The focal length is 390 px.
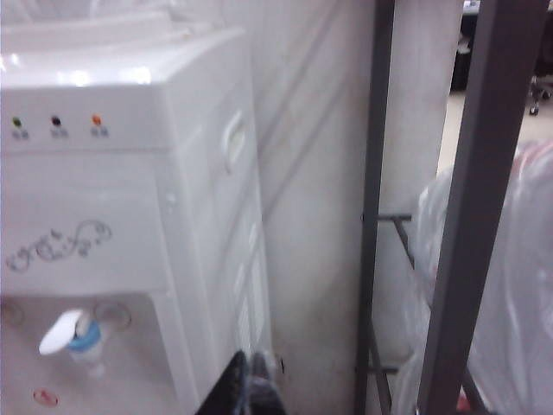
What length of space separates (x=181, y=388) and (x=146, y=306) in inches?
3.33

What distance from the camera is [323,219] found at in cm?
58.5

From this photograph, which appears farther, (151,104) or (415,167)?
(415,167)

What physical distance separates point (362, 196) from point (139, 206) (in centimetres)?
37.4

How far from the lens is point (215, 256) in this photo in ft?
1.053

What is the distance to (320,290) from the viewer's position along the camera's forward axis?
0.649 meters

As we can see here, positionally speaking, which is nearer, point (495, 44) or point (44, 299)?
point (495, 44)

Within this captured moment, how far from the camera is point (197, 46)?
0.301m

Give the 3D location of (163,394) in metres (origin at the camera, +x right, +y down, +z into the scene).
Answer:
(-0.109, 0.175, 0.367)

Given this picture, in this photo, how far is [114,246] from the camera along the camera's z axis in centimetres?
26.3

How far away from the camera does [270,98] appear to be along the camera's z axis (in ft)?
1.676

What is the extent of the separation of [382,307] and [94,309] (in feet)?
1.539

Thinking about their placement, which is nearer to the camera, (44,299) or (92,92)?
(92,92)

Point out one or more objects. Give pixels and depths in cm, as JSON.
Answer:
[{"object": "dark metal rack", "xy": [485, 199], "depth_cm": 18.7}]

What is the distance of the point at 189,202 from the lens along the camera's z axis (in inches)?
10.10

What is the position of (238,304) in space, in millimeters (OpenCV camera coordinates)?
(-45, 103, 413)

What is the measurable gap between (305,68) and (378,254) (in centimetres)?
29.0

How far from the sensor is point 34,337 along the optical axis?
34.9cm
